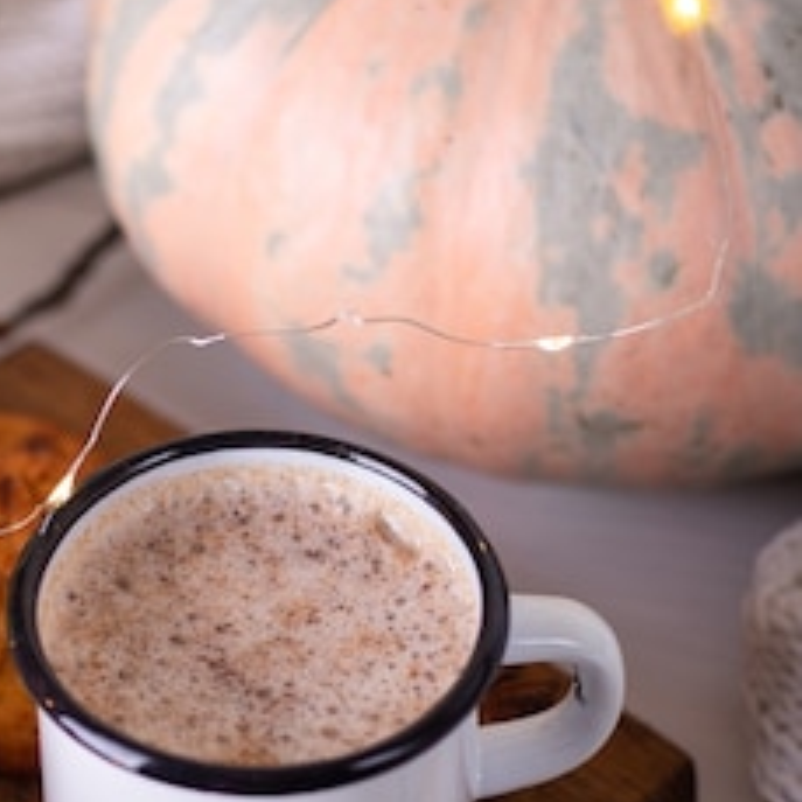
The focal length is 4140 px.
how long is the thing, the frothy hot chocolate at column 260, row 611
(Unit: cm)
7.5 cm
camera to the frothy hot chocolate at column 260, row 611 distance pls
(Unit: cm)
70.8 cm
